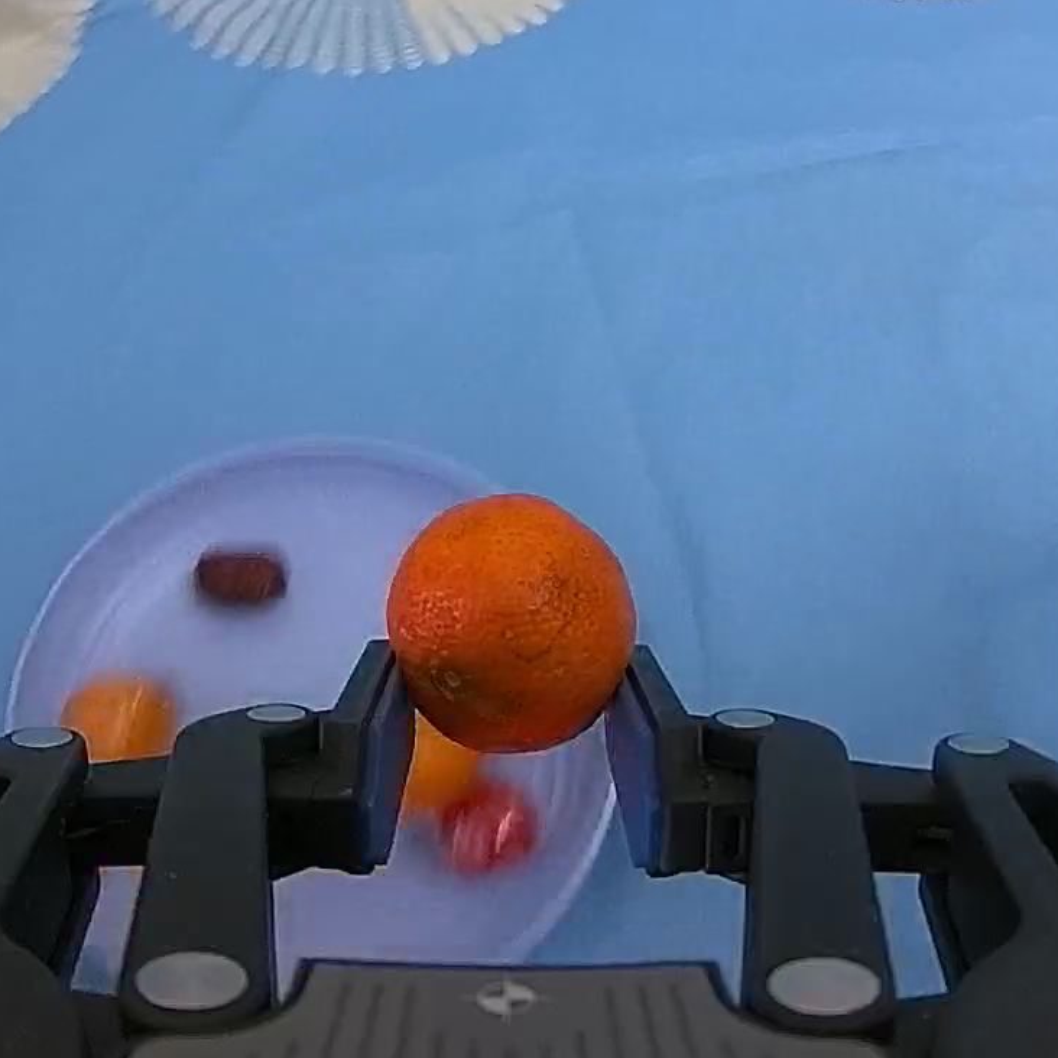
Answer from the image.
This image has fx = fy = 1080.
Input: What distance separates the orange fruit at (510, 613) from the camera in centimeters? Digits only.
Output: 13.2
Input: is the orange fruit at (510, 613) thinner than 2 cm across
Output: no
